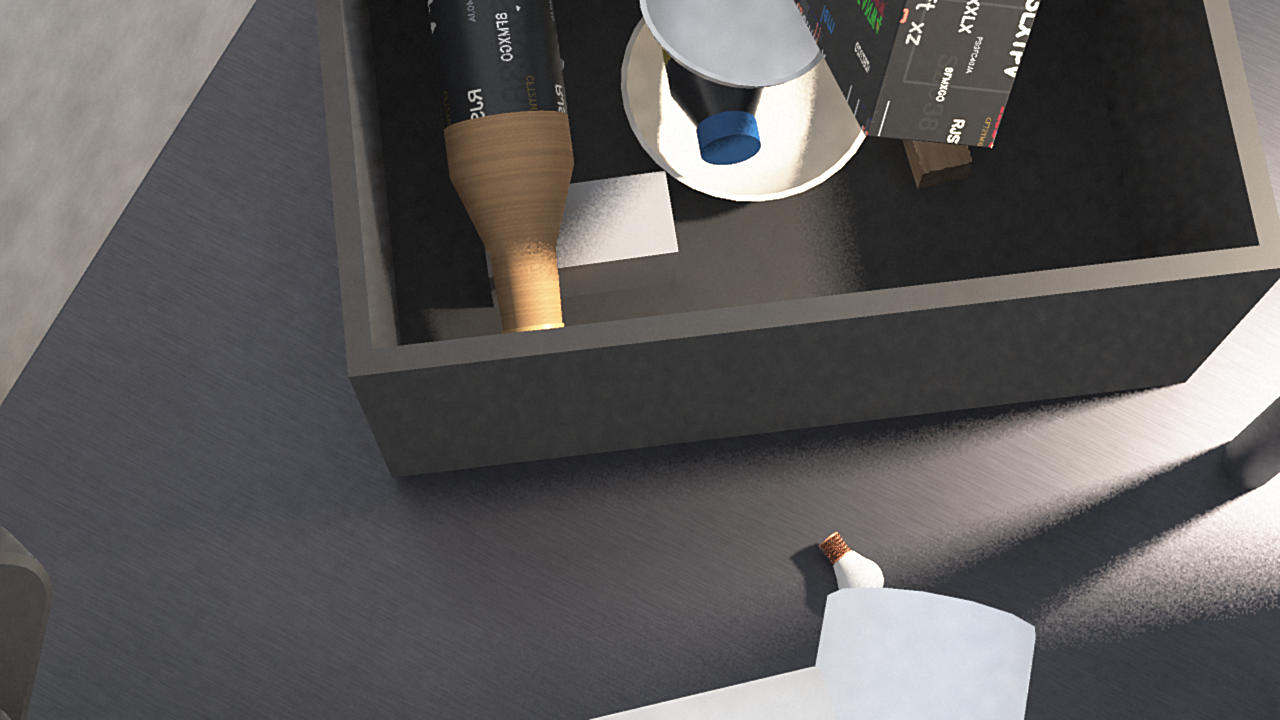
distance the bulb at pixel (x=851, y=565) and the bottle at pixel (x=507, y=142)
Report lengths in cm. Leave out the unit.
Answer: 25.9
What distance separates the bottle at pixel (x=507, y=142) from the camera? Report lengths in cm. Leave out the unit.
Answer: 95.6
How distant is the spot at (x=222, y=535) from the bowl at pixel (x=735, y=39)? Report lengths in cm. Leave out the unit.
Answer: 34.6
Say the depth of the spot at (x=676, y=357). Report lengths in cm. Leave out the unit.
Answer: 88.4
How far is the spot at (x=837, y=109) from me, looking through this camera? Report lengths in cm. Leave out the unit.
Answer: 106.0
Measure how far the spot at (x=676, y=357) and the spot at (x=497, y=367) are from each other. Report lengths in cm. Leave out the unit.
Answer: 7.8
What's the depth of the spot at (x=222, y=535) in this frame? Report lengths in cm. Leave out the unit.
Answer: 100.5
